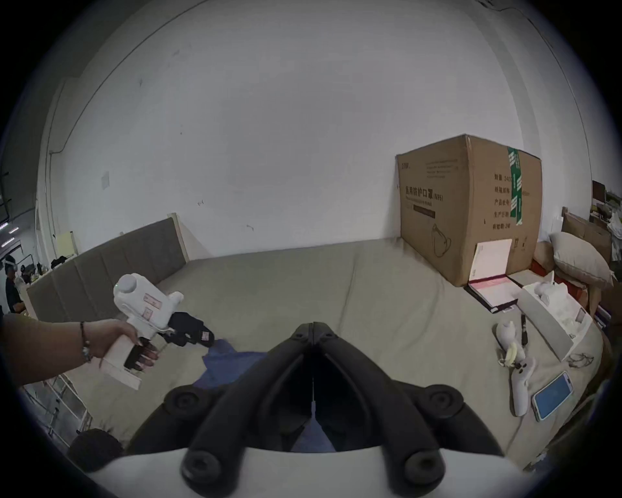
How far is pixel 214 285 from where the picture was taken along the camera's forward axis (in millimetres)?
764

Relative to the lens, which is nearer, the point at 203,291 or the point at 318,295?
the point at 318,295

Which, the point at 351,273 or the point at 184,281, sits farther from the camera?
the point at 184,281

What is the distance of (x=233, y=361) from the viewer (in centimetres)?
35.3

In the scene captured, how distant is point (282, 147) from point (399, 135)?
0.689 metres

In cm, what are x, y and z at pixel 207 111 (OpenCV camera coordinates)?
(-67.7, -90.2, 85.4)

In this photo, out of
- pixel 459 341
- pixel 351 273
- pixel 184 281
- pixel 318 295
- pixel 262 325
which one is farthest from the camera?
pixel 184 281

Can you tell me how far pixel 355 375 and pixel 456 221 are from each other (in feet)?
2.111

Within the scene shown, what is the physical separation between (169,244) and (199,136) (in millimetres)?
751

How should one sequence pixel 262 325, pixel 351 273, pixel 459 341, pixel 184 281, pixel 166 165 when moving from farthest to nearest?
pixel 166 165, pixel 184 281, pixel 351 273, pixel 262 325, pixel 459 341

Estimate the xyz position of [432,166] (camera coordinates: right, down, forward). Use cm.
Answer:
(47.4, -32.3, 56.6)

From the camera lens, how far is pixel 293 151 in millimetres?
941

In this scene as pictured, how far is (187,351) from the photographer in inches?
14.95

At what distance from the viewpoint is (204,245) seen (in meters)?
1.175

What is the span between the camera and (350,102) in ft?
2.667

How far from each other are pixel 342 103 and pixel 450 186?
76.0 centimetres

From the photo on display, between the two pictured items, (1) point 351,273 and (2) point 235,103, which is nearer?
(1) point 351,273

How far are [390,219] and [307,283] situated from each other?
674 mm

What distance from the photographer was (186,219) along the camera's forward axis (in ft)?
3.661

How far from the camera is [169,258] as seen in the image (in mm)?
997

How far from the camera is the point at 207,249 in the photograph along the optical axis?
118.3 cm

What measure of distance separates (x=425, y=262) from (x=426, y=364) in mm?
516

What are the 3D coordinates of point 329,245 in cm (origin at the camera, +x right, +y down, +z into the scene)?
(11.0, -1.9, 106.3)
